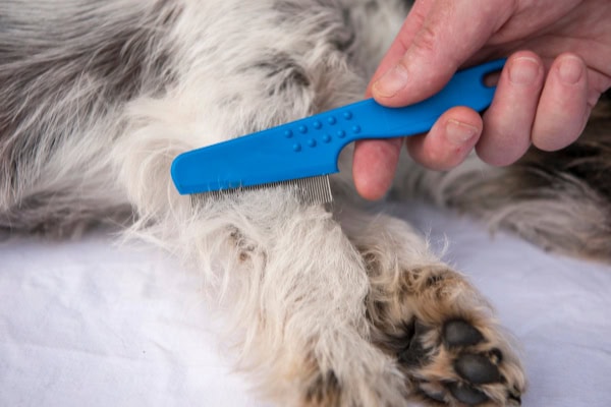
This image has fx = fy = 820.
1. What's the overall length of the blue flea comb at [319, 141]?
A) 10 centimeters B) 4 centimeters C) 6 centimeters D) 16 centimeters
D)
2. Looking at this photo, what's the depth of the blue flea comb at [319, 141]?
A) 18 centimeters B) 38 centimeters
B)
